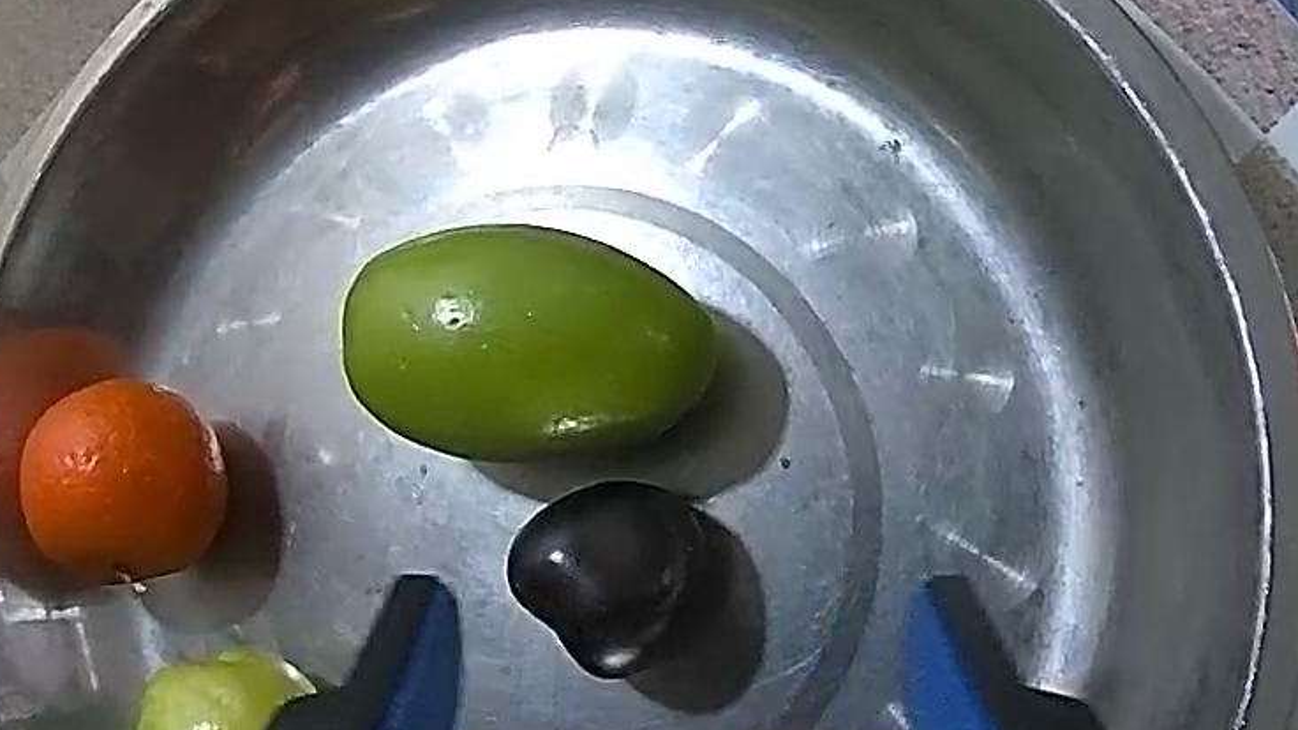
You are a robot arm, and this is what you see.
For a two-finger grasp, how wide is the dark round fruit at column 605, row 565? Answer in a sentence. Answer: The physical width of the dark round fruit at column 605, row 565 comes out to 2.8 cm.
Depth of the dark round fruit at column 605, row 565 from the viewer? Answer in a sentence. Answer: From where the picture was taken, the dark round fruit at column 605, row 565 is about 15.3 cm away.
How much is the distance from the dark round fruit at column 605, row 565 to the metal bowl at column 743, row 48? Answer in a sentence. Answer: A string stretched from the dark round fruit at column 605, row 565 to the metal bowl at column 743, row 48 would measure 9.1 cm.
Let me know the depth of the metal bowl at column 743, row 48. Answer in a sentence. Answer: The depth of the metal bowl at column 743, row 48 is 18.3 cm.
